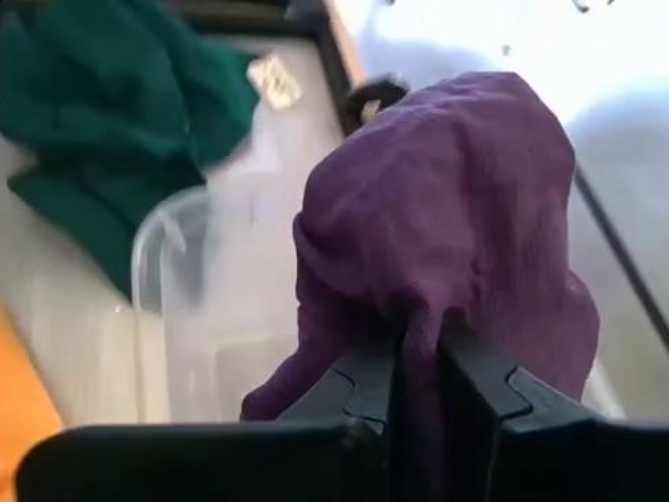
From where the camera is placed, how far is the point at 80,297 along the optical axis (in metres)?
0.318

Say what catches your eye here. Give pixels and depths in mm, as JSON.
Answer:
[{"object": "purple towel", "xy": [455, 195], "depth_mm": 101}]

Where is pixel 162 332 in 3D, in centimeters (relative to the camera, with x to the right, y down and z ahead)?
(-11.6, 5.5, 31.6)

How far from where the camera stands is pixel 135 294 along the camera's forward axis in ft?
1.056

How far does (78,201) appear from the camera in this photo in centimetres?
31.7

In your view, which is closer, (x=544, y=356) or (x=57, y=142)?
(x=544, y=356)

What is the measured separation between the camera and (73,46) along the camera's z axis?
33.2cm

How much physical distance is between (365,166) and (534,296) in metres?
0.052

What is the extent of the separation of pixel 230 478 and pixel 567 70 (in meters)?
2.611

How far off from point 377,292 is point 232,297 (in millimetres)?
261

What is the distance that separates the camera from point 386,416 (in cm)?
6.1

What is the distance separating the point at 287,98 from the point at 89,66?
0.174 meters

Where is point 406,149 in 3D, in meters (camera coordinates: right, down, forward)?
(0.016, -0.022, 0.100)

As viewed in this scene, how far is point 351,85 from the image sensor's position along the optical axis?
0.439 metres

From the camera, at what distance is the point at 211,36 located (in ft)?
1.555

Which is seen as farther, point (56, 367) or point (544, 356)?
point (56, 367)

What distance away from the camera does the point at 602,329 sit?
148.1cm

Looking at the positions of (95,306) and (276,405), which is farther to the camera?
(95,306)
